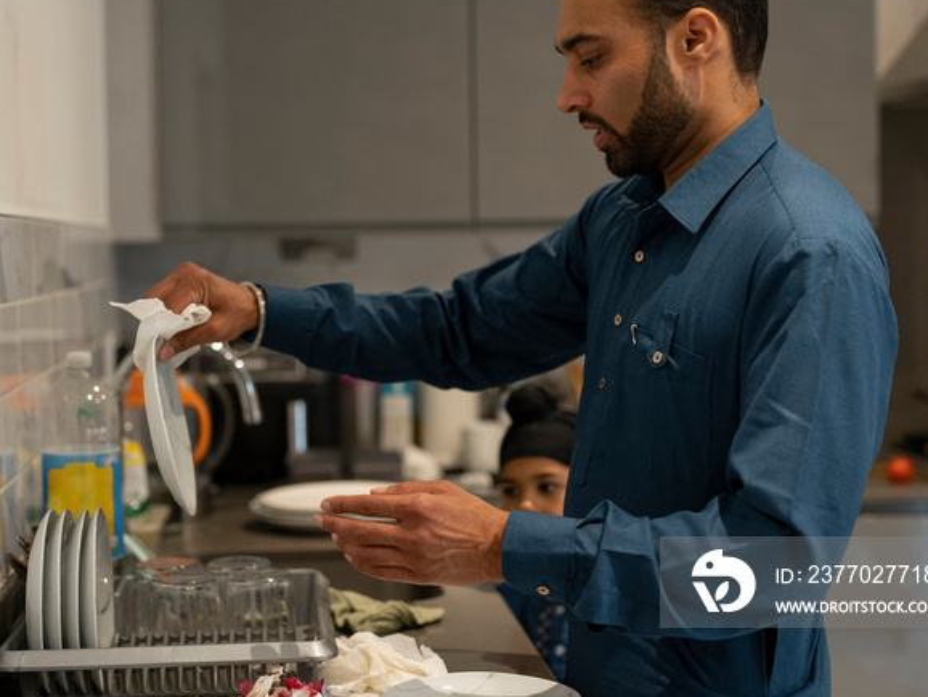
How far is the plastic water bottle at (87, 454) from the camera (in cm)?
149.4
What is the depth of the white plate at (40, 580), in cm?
116.7
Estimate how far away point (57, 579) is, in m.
1.176
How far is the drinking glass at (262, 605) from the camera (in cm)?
133.7
